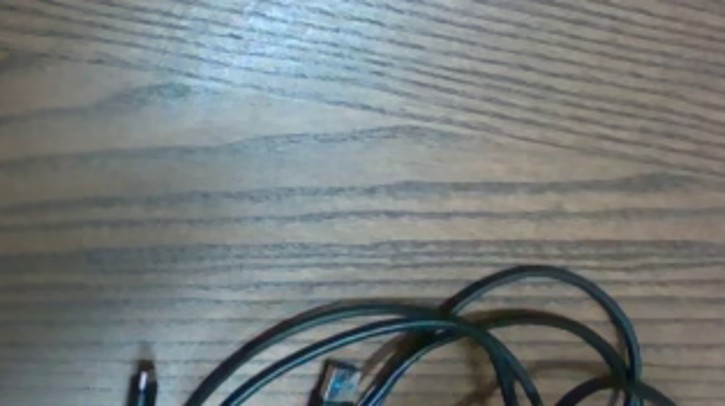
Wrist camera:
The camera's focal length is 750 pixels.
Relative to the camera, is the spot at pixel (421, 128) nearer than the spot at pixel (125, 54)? no
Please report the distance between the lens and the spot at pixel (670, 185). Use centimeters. 29.9 cm
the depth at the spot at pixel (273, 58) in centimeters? 24.4 cm
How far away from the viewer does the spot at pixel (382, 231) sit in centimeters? 26.7 cm
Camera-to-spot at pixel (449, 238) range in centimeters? 27.5 cm
